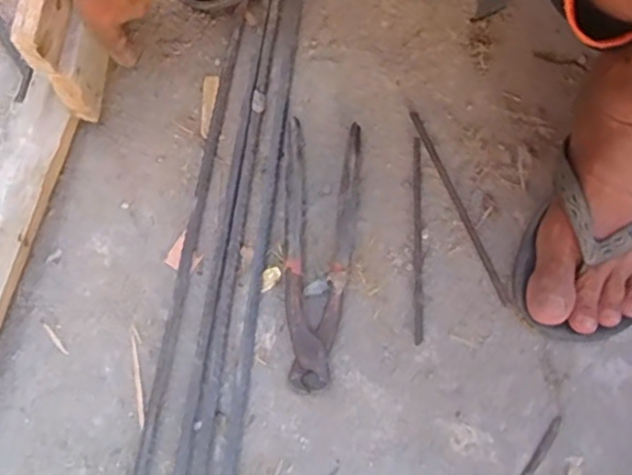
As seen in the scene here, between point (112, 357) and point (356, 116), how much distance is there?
0.902ft

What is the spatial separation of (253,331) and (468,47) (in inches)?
12.61

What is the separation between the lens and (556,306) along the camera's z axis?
18.06 inches

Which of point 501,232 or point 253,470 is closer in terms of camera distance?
point 253,470

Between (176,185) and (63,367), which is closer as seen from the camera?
(63,367)

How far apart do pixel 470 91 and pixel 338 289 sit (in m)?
0.22

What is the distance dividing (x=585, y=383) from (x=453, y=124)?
0.771 ft

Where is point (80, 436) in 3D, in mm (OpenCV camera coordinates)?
(-166, 141, 444)

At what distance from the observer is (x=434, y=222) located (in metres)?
0.51

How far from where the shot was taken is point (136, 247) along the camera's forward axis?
49.5cm

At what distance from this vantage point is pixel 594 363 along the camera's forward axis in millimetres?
470

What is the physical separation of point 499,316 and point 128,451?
0.29 metres

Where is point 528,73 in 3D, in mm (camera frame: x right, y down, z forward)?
(190, -147, 563)

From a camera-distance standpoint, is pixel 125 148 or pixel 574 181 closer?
pixel 574 181

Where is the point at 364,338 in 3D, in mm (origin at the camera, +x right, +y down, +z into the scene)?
(37, 76, 472)

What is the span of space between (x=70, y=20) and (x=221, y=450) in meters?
0.32

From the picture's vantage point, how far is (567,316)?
45.8 centimetres

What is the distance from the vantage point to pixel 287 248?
48.1 centimetres

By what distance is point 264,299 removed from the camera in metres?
0.48

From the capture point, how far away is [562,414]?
45.8 cm

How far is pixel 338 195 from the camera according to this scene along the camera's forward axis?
1.658 feet
